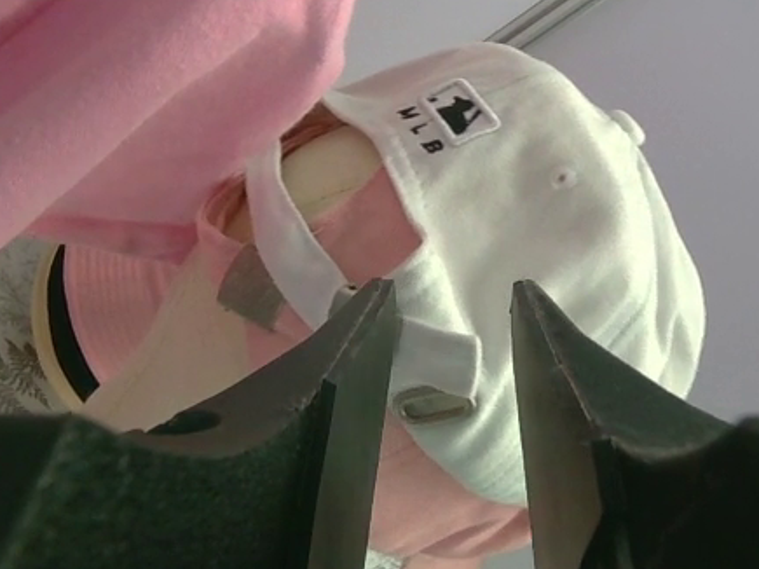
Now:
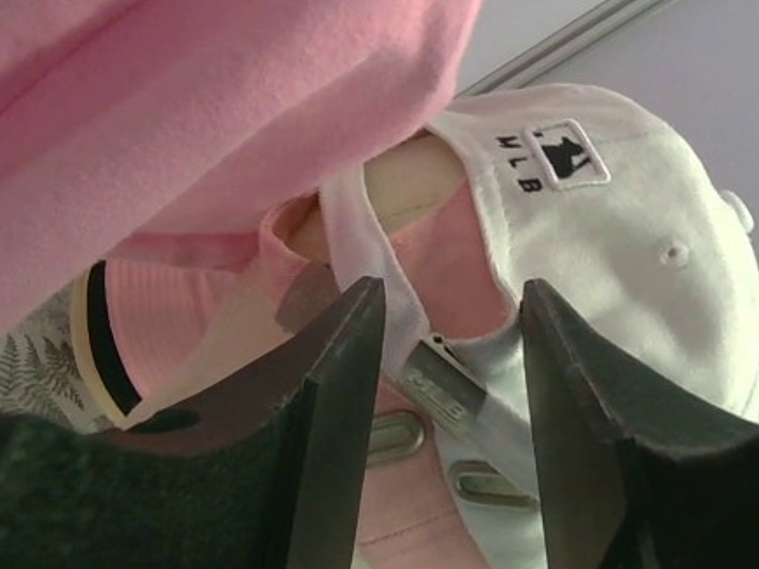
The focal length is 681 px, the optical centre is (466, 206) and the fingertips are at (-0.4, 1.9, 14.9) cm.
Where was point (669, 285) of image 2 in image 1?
[564, 207]
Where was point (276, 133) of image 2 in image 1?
[188, 102]
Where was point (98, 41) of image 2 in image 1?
[29, 27]
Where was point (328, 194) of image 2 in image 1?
[252, 180]
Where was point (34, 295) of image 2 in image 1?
out of view
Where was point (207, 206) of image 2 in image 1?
[143, 183]
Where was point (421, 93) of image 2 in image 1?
[311, 64]
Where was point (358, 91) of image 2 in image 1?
[257, 64]
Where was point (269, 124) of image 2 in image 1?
[180, 93]
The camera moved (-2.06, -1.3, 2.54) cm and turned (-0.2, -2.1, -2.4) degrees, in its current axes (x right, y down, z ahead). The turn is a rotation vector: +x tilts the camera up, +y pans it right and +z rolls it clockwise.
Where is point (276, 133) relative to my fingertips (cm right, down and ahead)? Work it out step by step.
Match in image 1: (188, 102)
Lens distortion: small
Without the rotation = (188, 102) rotated by (0.2, 2.1, 2.4) degrees = (221, 90)
Shift in x = 221 − 276 = -55 px
Pixels from centre = 221 − 466 = -245 px
Depth = (focal length × move right − pixels from centre × move ahead) / shift = (681 × (-2.06) − (-245) × 2.54) / (-55) = (-1402.86 − (-622.3)) / (-55) = -780.56 / (-55) = 14.2 cm
Right of the camera = (x − centre x) × depth / focal length = (276 − 466) × 14.2 / 681 = -4.0 cm
Down from the camera = (y − centre y) × depth / focal length = (133 − 206) × 14.2 / 681 = -1.5 cm
From the fingertips = (right, down, depth) − fingertips = (-4.0, -1.5, 14.2) − (-0.4, 1.9, 14.9) = (-3.6, -3.4, -0.7) cm
Between the fingers? no
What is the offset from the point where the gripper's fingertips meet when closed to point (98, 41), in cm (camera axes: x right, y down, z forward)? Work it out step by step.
Match in image 1: (29, 27)
Lens distortion: small
Without the rotation = (29, 27) rotated by (0.2, 2.1, 2.4) degrees = (71, 11)
Shift in y = 11 − 41 = -30 px
Pixels from centre = 11 − 206 = -195 px
Depth = (focal length × move down − pixels from centre × move ahead) / shift = (681 × (-1.3) − (-195) × 2.54) / (-30) = (-885.3 − (-495.3)) / (-30) = -390 / (-30) = 13.0 cm
Right of the camera = (x − centre x) × depth / focal length = (98 − 466) × 13.0 / 681 = -7.0 cm
Down from the camera = (y − centre y) × depth / focal length = (41 − 206) × 13.0 / 681 = -3.1 cm
From the fingertips = (right, down, depth) − fingertips = (-7.0, -3.1, 13.0) − (-0.4, 1.9, 14.9) = (-6.6, -5.0, -1.9) cm
Between the fingers? no
